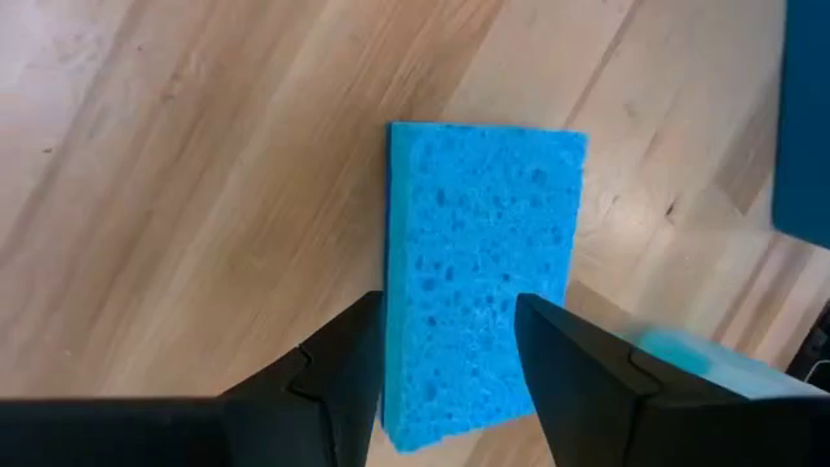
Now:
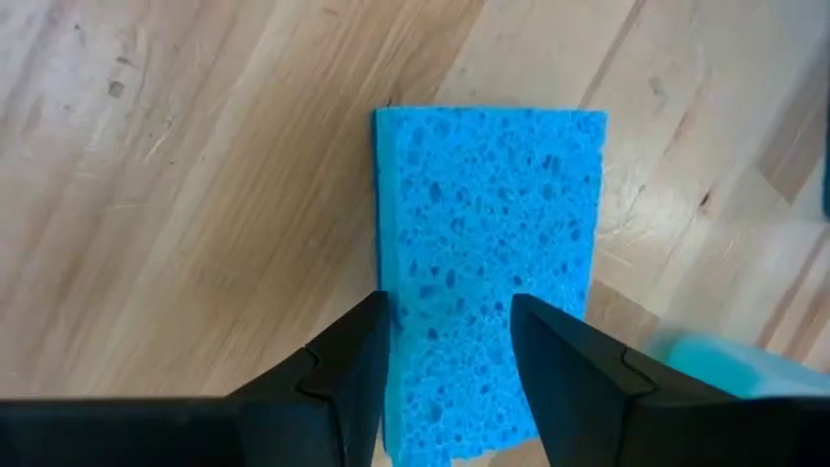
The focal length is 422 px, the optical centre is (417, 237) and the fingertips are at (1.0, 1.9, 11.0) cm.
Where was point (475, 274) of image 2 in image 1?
[470, 270]
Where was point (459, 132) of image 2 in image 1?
[463, 147]
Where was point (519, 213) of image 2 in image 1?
[510, 218]
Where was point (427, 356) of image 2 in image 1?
[426, 341]
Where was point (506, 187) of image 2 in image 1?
[500, 195]
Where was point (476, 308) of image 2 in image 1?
[470, 300]
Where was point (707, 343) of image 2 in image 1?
[671, 337]
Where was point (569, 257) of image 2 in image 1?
[551, 258]
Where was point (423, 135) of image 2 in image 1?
[432, 148]
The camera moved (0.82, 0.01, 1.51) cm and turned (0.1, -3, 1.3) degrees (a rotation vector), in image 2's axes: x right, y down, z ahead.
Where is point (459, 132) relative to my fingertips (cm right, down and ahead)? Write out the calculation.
Same point in image 1: (463, 147)
Lens distortion: small
Corrected for the turn = (463, 147) rotated by (-0.1, 3, -1.3) degrees = (483, 146)
Shift in x = 483 - 459 = 24 px
Pixels from centre = 483 - 417 = 66 px
Depth = (focal length · move right - pixels from centre · move ahead) / shift = (422 · 0.82 - 66 · 1.51) / 24 = (346.04 - 99.66) / 24 = 246.38 / 24 = 10.3 cm
Right of the camera = (x - centre x) · depth / focal length = (459 - 417) · 10.3 / 422 = 1.0 cm
Down from the camera = (y - centre y) · depth / focal length = (132 - 237) · 10.3 / 422 = -2.6 cm
Offset = (right, down, depth) - fingertips = (1.0, -2.6, 10.3) - (1.0, 1.9, 11.0) = (0.0, -4.5, -0.7) cm
Is that point where the fingertips would close? no
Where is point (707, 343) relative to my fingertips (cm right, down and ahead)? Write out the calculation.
Same point in image 1: (671, 337)
Lens distortion: small
Corrected for the turn = (671, 337) rotated by (-0.1, 3, -1.3) degrees = (705, 335)
Shift in y = 335 - 343 = -8 px, too small to triangulate
Estimated depth ≈ 17.5 cm
Right of the camera ≈ 12.2 cm
Down from the camera ≈ 4.4 cm
Offset = (right, down, depth) - fingertips = (12.2, 4.4, 17.5) - (1.0, 1.9, 11.0) = (11.2, 2.5, 6.5) cm
Is that point where the fingertips would close? no
